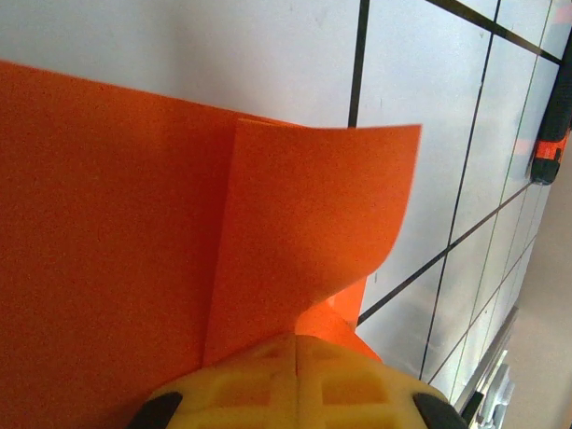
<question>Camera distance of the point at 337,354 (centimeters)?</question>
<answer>7.8</answer>
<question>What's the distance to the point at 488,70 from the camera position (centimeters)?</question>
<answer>16.2</answer>
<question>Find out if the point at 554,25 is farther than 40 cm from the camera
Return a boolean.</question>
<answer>False</answer>
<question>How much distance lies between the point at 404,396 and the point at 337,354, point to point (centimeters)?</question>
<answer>1.8</answer>
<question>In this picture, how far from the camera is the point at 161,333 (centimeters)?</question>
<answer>6.2</answer>
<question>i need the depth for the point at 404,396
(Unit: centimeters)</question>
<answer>6.2</answer>
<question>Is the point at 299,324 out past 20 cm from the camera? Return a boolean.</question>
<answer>False</answer>
